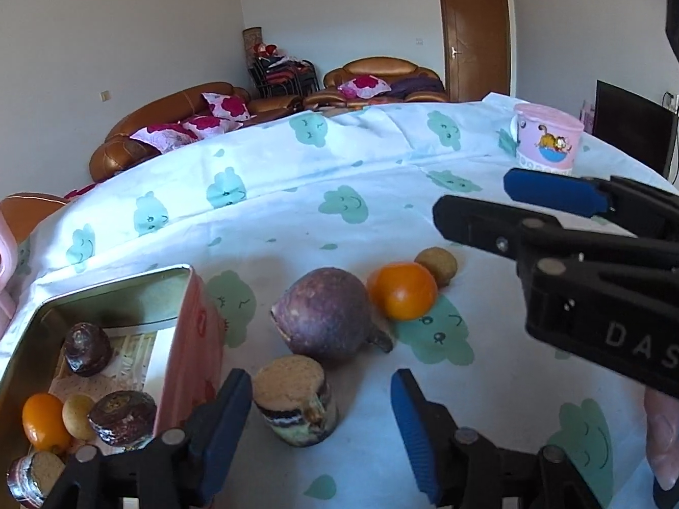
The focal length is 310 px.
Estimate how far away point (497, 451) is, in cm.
6.5
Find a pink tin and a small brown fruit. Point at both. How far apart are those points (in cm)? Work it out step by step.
Pink tin: pixel (186, 352), depth ≈ 13.1 cm
Small brown fruit: pixel (437, 263), depth ≈ 18.1 cm
Offset across the image ≈ 14.0 cm
Depth offset = 18.1 − 13.1 = 5.0 cm
Straight-line distance = √(offset across the image² + depth offset²) = √(14.0² + 5.0²) = 14.9 cm
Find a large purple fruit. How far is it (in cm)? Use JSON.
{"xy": [326, 320], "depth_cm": 13.7}
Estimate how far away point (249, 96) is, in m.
2.981
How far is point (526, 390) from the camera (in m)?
0.131
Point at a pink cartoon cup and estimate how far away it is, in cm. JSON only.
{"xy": [547, 138], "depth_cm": 27.1}
